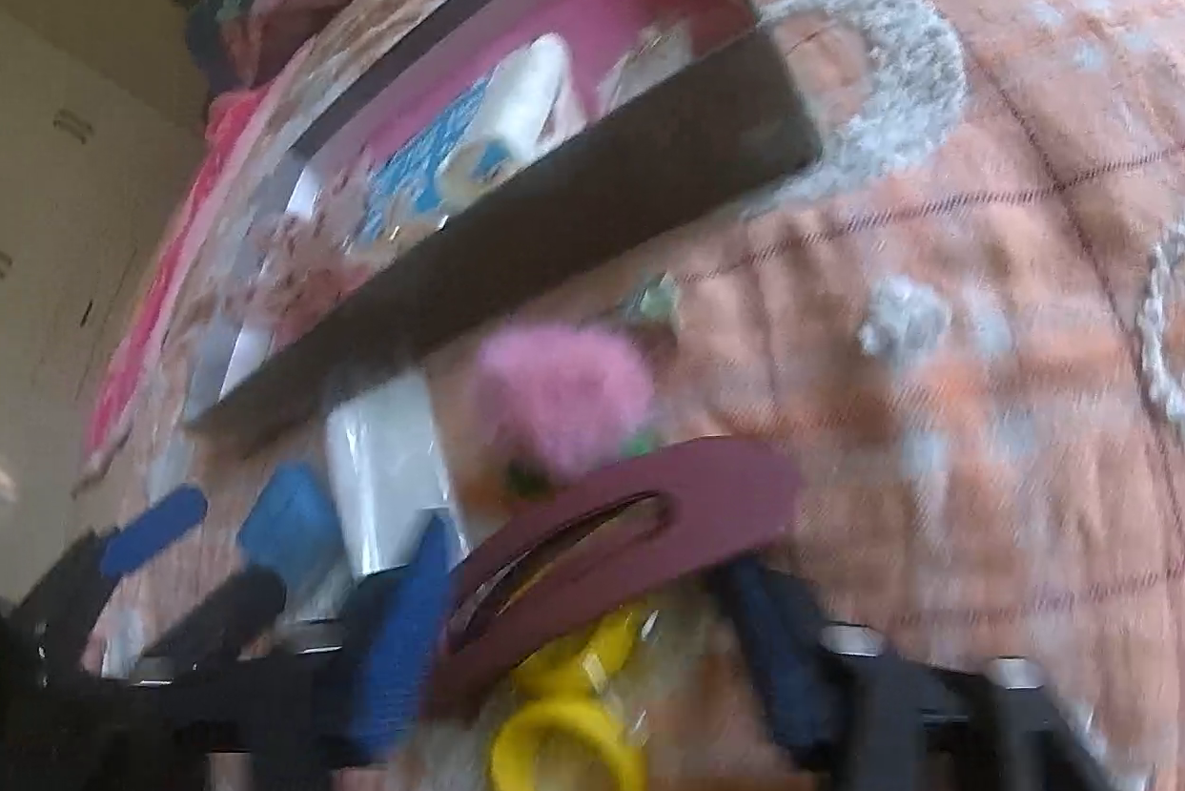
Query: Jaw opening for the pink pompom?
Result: 3.9 centimetres or so.
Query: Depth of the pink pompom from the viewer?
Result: I'd say 11.9 centimetres.
